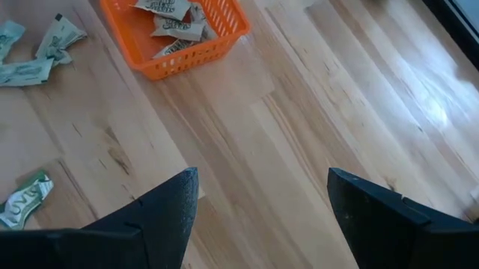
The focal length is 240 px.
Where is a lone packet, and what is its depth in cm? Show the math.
Location: (27, 198)
Endpoints: (16, 189), (35, 209)
Span in the image = sqrt((35 - 16)**2 + (209 - 189)**2) = 28 px
Physical span ~ 2.3 cm
Distance from the camera = focal length * physical span / span in the image = 240 * 2.3 / 28 = 19.7 cm
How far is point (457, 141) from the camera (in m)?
0.304
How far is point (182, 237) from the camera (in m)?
0.086
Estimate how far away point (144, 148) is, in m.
0.235
